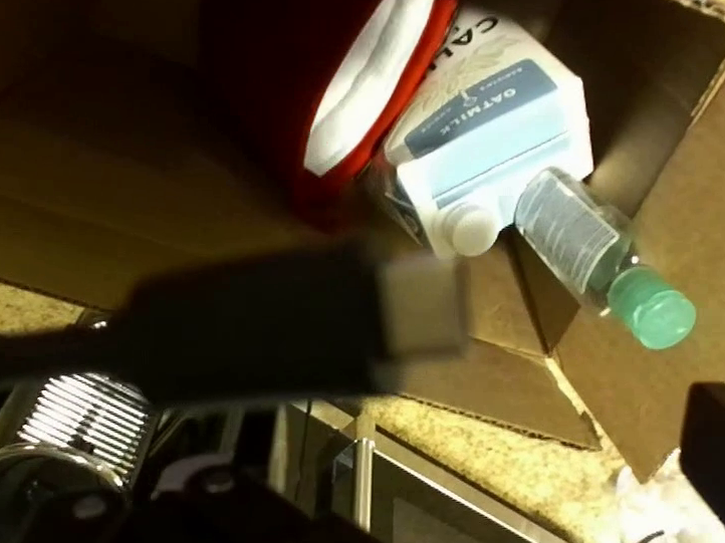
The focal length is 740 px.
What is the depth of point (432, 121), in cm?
35.8
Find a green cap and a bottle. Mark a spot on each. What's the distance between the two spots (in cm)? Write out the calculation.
Green cap: at (652, 308), depth: about 27.1 cm
Bottle: at (571, 228), depth: about 31.8 cm
Offset in the image plane: about 3.9 cm
Depth offset = 31.8 - 27.1 = 4.7 cm
Straight-line distance = sqrt(offset in the image plane^2 + depth offset^2) = sqrt(3.9^2 + 4.7^2) = 6.1 cm
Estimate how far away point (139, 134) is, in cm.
40.7
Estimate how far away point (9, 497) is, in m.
0.523
